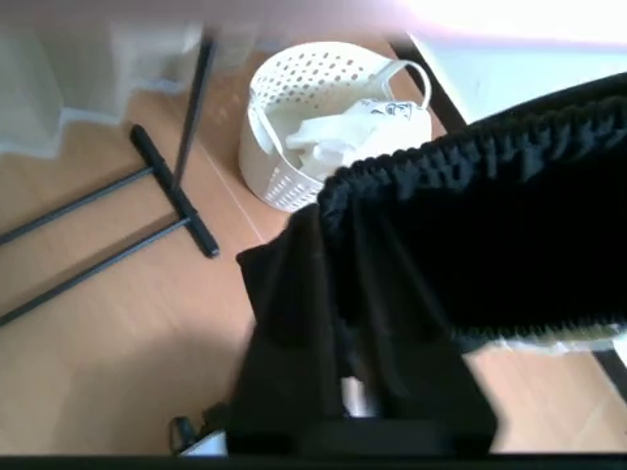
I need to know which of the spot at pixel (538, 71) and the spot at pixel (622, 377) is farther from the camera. the spot at pixel (622, 377)
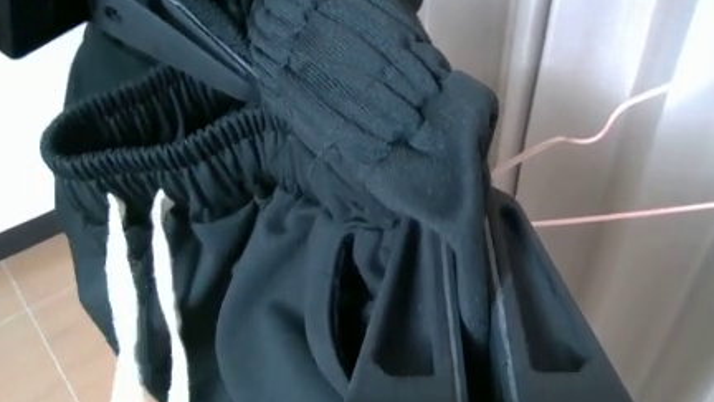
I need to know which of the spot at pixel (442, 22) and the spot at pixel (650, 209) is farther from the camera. the spot at pixel (442, 22)
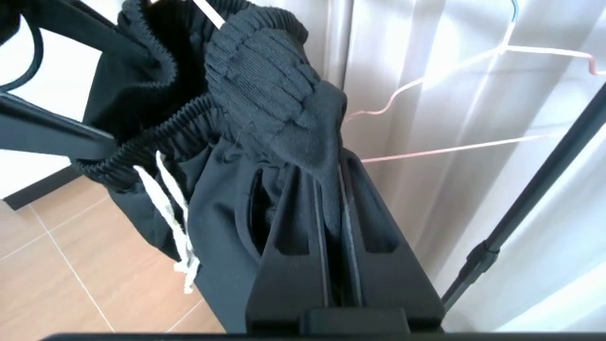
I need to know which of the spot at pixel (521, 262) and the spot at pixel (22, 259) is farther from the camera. the spot at pixel (22, 259)
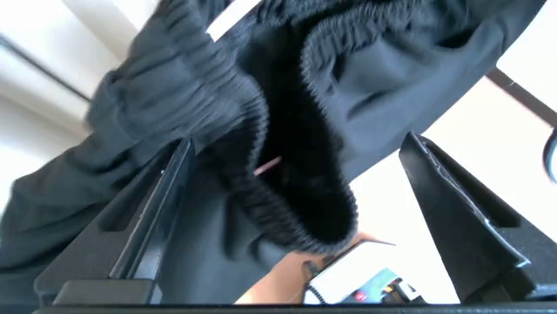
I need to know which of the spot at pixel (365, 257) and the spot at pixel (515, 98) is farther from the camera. the spot at pixel (515, 98)
